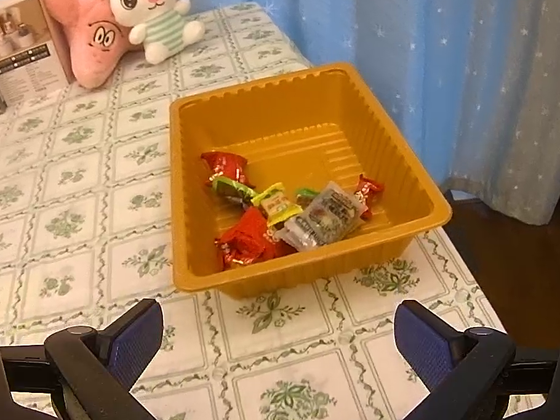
the orange tray est. width (inches): 8
measured depth of the snacks (inches): 15
the orange tray camera distance (inches): 15
